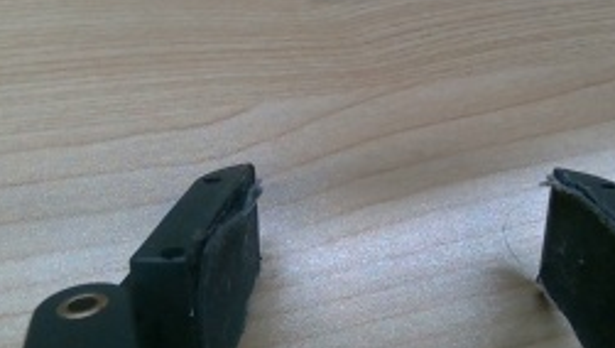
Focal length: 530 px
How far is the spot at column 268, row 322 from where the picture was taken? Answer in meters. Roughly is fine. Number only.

0.10

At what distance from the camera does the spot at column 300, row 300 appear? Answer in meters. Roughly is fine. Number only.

0.11

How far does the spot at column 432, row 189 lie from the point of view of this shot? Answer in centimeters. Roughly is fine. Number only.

12

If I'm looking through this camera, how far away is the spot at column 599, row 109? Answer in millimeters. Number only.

128

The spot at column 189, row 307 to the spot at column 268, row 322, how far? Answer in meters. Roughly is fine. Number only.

0.04

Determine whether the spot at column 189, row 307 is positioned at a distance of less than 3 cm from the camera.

No

